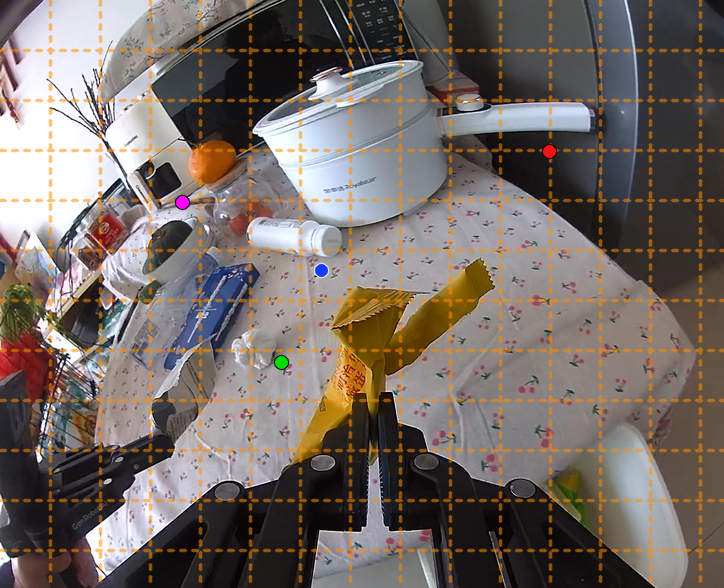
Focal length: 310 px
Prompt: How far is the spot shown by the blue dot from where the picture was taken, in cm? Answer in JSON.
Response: {"answer_cm": 38.7}

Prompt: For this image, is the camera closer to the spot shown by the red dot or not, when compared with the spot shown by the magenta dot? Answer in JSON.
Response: {"answer": true}

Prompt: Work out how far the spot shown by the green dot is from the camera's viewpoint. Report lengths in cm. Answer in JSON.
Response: {"answer_cm": 31.6}

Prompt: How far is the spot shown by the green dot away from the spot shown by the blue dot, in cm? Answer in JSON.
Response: {"answer_cm": 12.9}

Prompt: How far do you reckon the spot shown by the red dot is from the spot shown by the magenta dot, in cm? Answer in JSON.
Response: {"answer_cm": 76.0}

